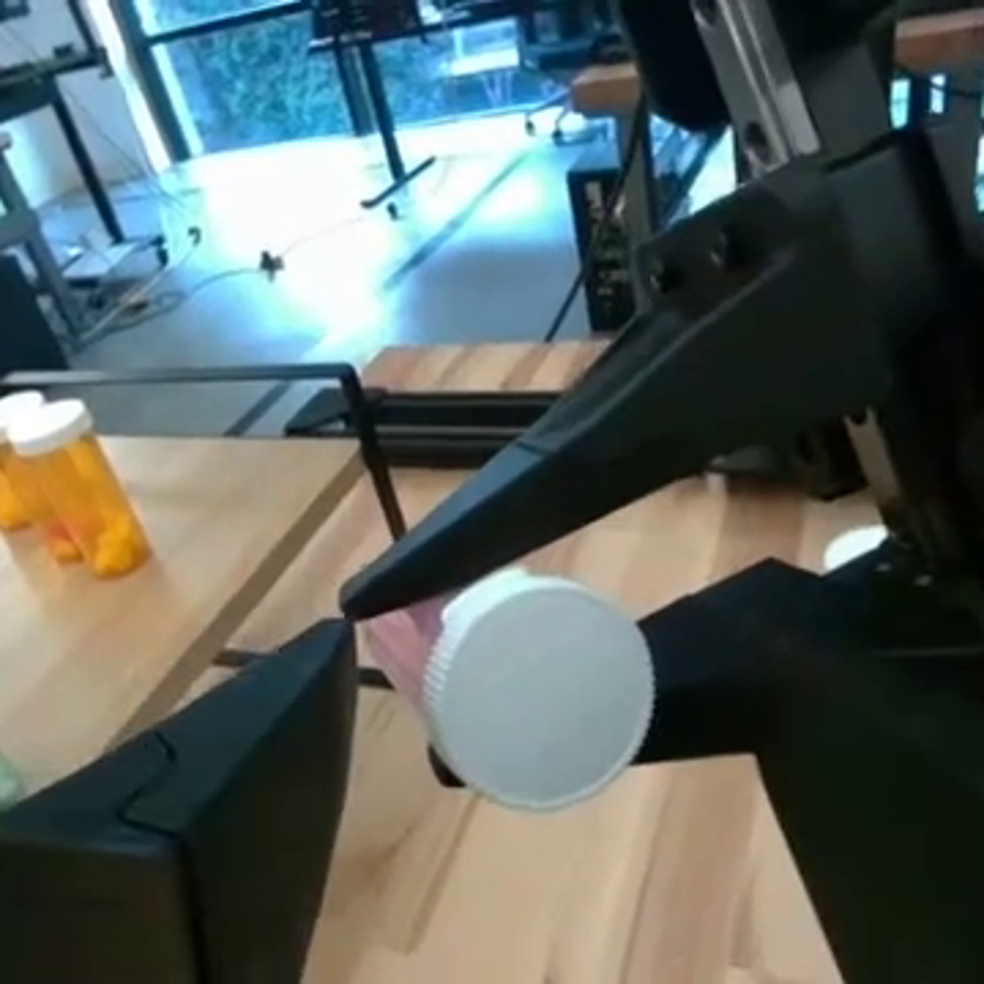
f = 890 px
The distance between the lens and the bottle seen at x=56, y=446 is 11.5 in.
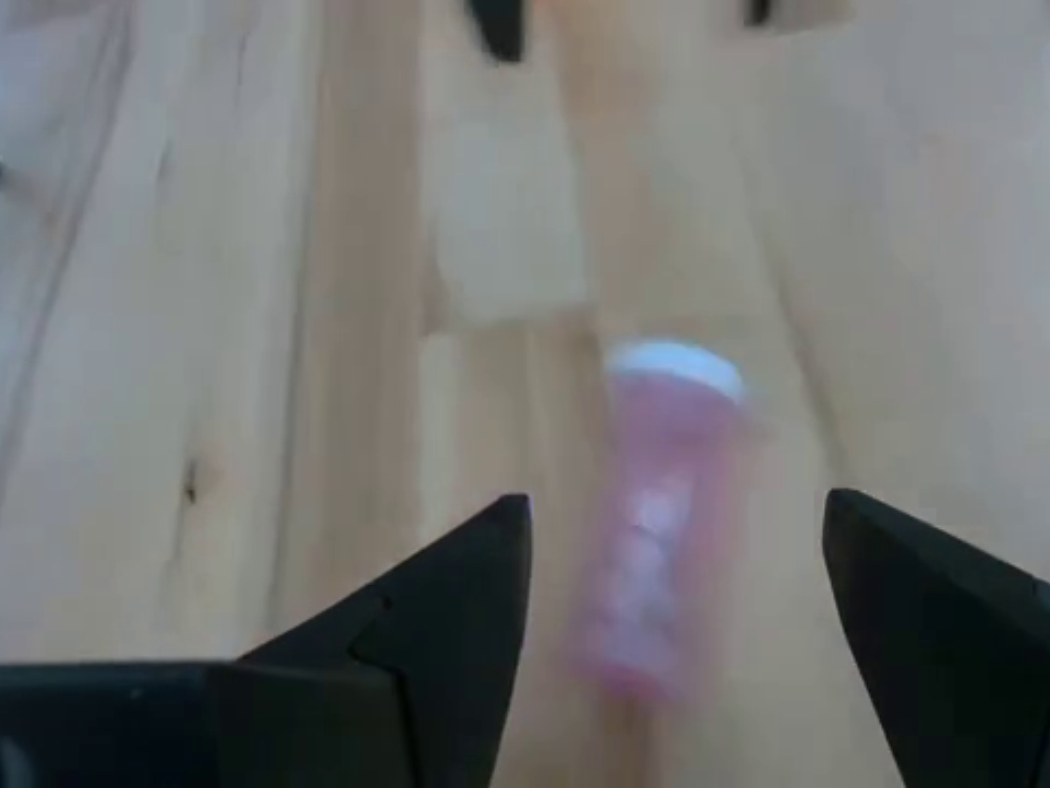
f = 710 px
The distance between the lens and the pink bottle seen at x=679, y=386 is 6.3 in.
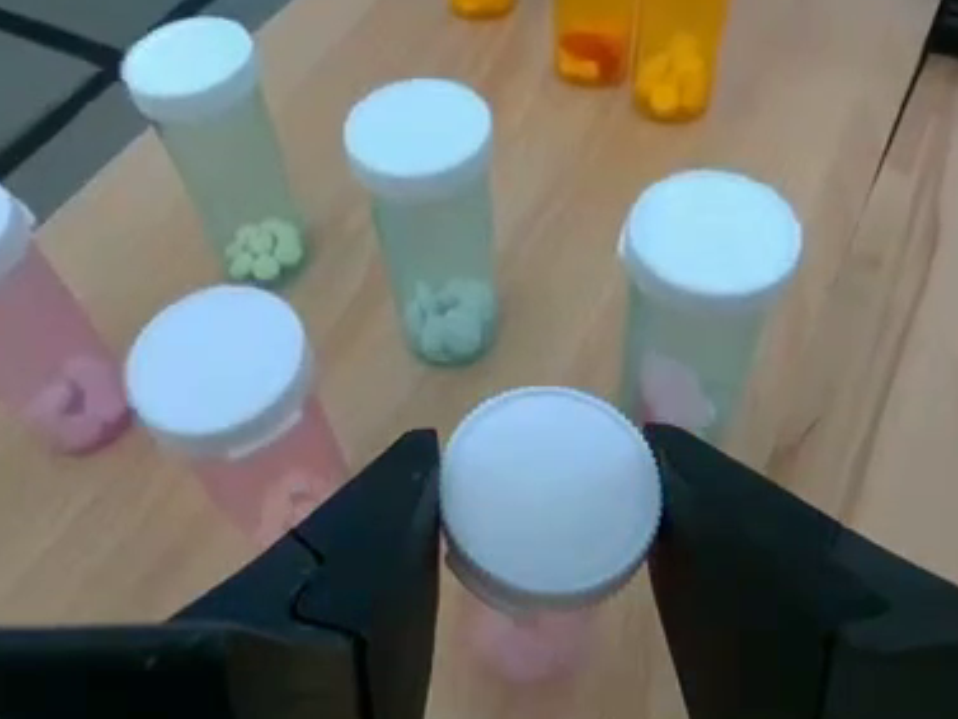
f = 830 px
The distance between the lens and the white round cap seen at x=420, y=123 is 5.8 in.
